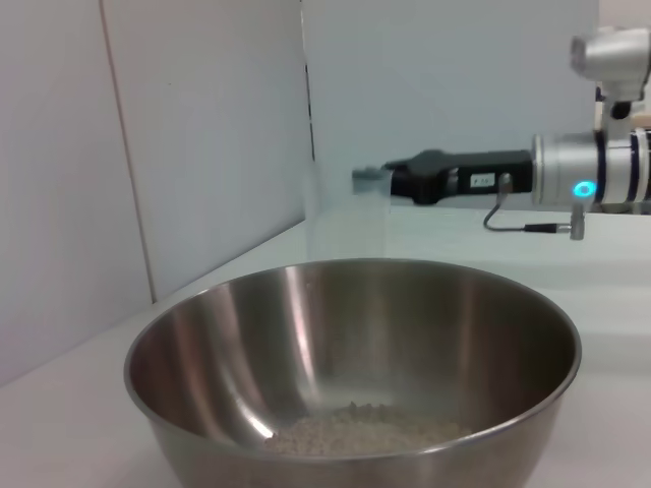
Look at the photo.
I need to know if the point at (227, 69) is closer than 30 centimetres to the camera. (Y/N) N.
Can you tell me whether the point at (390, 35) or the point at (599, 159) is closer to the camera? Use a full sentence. Of the point at (599, 159) and the point at (390, 35), the one nearer the lens is the point at (599, 159).
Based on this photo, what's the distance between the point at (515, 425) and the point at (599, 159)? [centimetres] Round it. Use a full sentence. distance from the point at (515, 425) to the point at (599, 159) is roughly 26 centimetres
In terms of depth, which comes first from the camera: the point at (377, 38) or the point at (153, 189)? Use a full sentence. Between the point at (153, 189) and the point at (377, 38), the nearer to the camera turns out to be the point at (153, 189).
